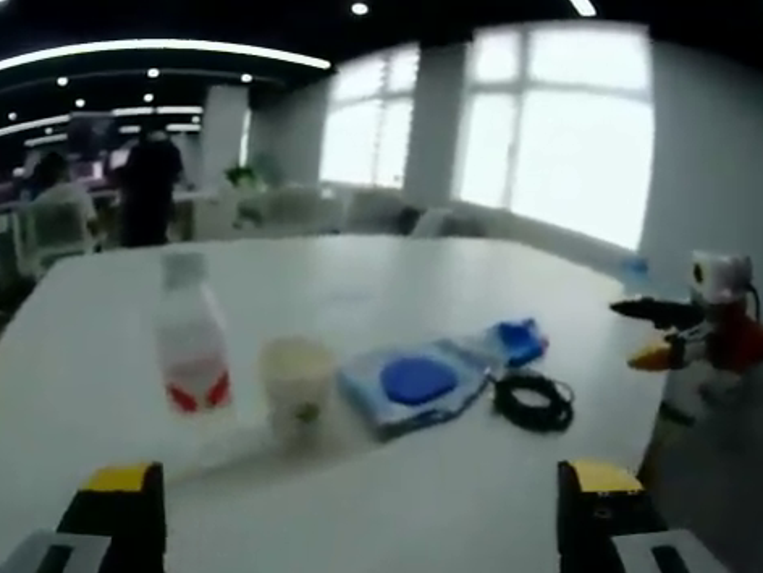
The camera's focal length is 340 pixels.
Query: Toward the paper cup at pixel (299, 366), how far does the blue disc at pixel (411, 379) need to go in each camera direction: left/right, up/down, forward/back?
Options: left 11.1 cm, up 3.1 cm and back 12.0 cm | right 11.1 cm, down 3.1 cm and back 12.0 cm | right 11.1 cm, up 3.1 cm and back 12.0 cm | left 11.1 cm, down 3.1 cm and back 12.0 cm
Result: left 11.1 cm, up 3.1 cm and back 12.0 cm
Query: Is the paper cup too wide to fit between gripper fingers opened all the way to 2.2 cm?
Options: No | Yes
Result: Yes
